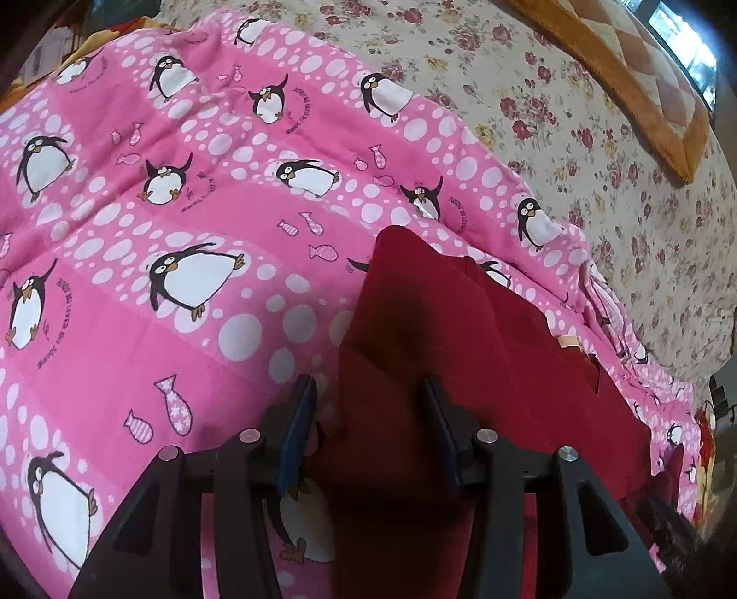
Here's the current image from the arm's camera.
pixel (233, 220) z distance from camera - 157 mm.
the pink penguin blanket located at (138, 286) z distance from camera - 107 mm.
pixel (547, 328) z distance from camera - 221 mm.
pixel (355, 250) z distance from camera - 187 mm.
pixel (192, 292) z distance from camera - 115 mm.
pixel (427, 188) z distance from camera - 243 mm.
